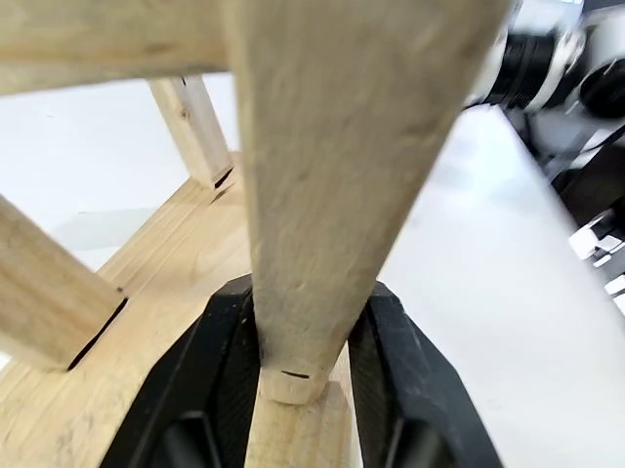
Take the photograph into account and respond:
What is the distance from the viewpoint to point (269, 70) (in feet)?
0.115

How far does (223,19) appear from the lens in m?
0.040

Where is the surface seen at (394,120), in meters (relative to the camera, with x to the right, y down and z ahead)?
(0.010, -0.017, 0.038)

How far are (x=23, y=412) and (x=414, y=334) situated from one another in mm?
153

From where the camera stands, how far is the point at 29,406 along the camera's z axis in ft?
0.382

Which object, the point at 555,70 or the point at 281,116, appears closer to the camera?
the point at 281,116

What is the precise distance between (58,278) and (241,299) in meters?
0.104

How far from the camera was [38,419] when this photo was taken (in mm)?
113

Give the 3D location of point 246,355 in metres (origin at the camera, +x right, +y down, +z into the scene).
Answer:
(-0.015, 0.023, 0.067)

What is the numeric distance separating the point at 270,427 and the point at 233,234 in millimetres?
112

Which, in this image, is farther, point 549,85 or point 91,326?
point 549,85

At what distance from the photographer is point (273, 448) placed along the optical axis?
0.347 feet

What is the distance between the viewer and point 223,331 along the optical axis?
0.203 ft

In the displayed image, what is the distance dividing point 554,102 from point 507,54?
7.0 cm

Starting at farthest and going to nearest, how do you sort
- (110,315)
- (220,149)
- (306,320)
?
(220,149), (110,315), (306,320)

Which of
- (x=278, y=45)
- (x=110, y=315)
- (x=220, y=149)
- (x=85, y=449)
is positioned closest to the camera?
(x=278, y=45)

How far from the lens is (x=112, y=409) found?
11.7cm

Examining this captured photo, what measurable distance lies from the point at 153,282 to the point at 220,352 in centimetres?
11.9

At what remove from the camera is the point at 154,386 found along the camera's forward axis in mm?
55

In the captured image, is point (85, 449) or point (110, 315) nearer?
point (85, 449)

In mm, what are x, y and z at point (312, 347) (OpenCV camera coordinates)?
(0, 23, 75)

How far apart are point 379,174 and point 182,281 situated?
0.465 feet

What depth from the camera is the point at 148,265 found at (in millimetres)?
166
